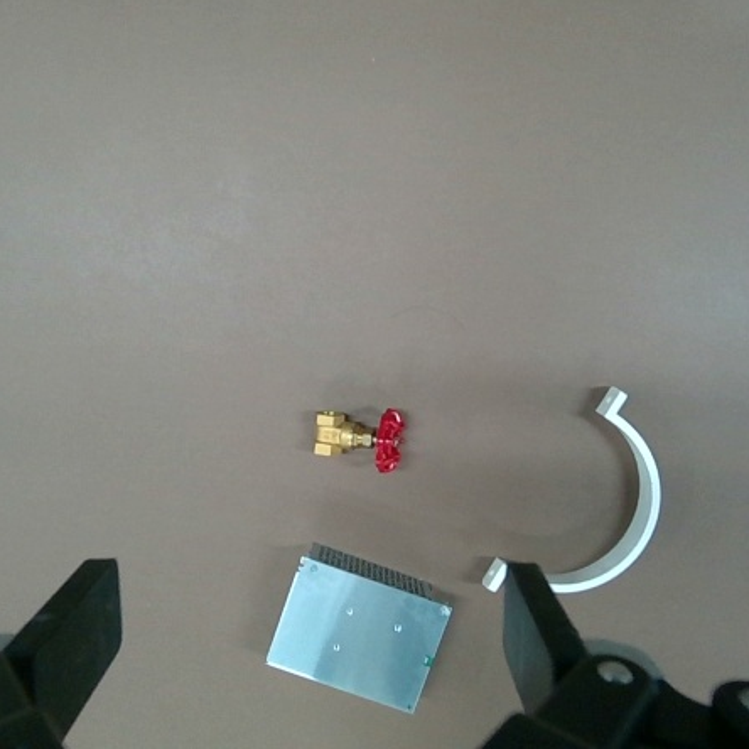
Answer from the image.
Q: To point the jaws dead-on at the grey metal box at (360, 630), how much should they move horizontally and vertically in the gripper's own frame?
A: Right 1 inch; down 8 inches.
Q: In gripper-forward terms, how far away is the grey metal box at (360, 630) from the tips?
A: 14 inches.
